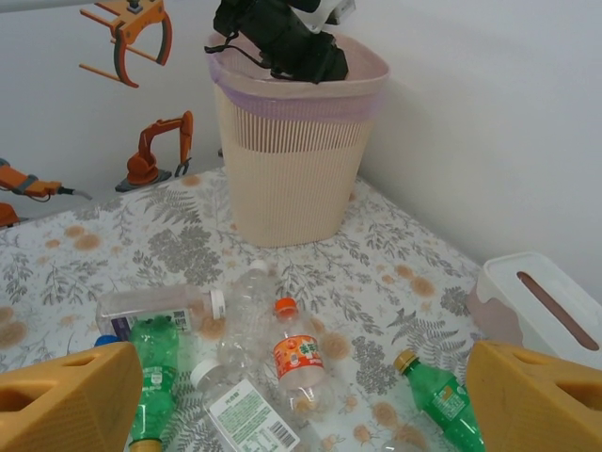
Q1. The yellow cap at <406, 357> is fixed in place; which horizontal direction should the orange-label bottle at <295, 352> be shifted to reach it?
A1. right

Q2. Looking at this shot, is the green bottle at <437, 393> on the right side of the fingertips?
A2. yes

